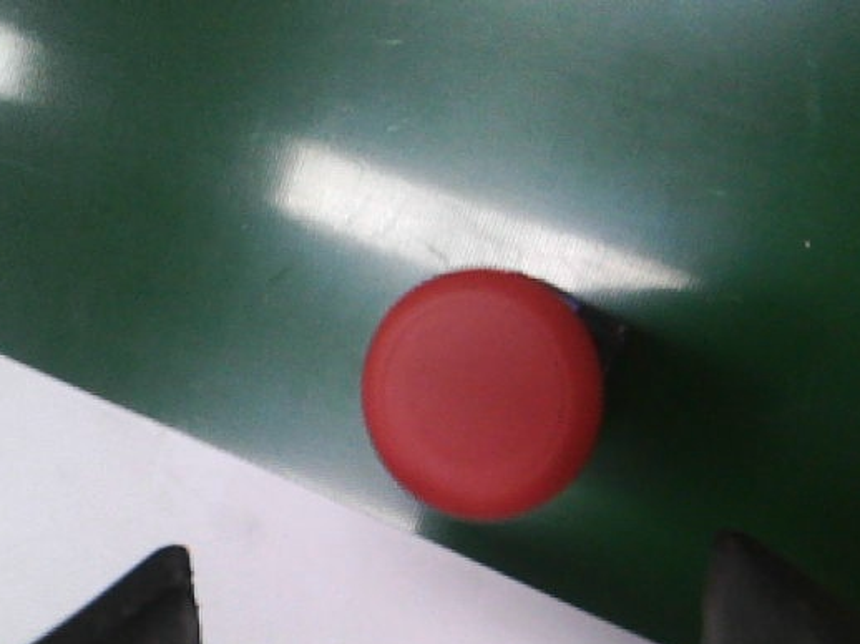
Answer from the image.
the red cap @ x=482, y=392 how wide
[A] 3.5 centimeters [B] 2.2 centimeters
[A]

